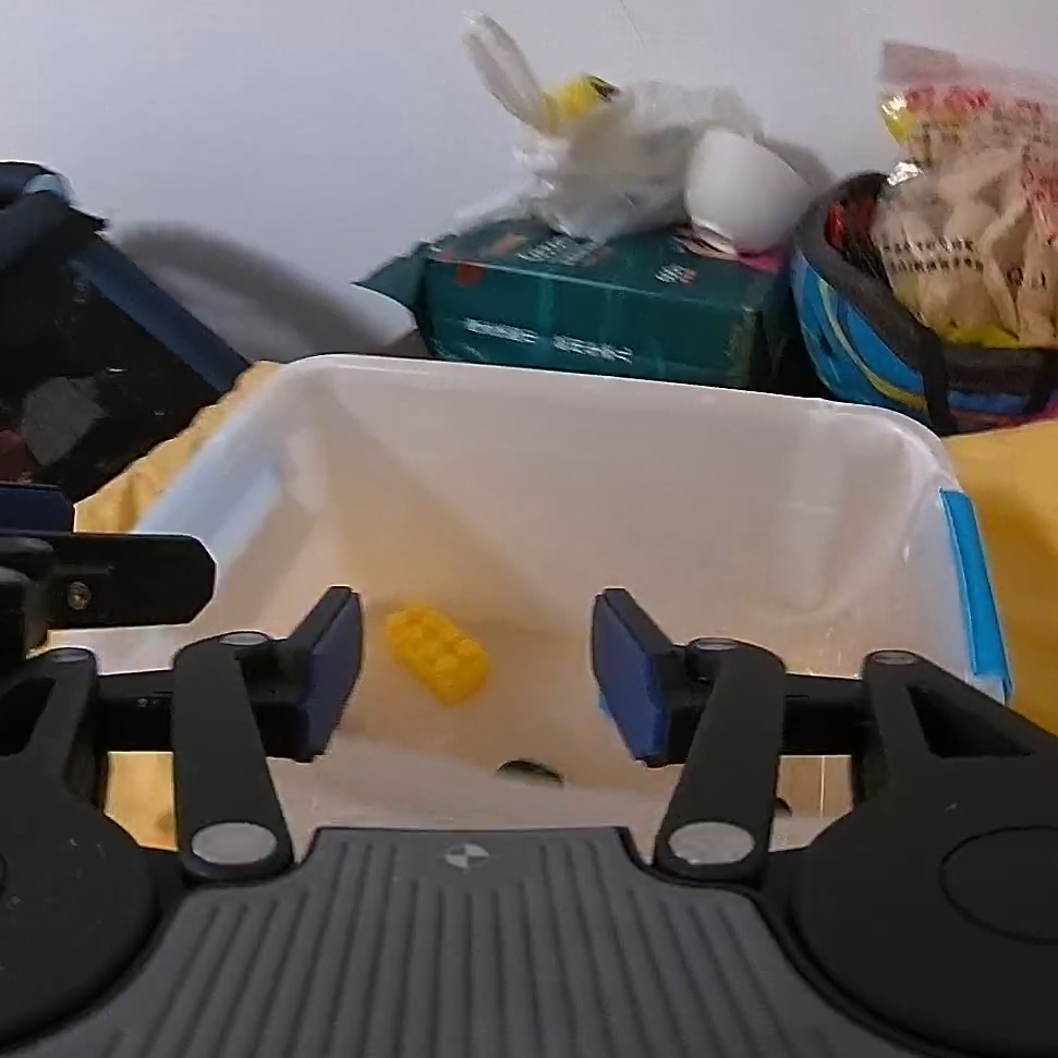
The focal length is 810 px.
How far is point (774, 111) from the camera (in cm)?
59.4
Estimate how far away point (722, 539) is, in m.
0.319
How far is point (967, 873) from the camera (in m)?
0.045
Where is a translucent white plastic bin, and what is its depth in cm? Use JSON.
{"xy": [817, 532], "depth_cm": 30.0}
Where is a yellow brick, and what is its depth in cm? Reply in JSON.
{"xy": [430, 645], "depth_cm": 35.5}
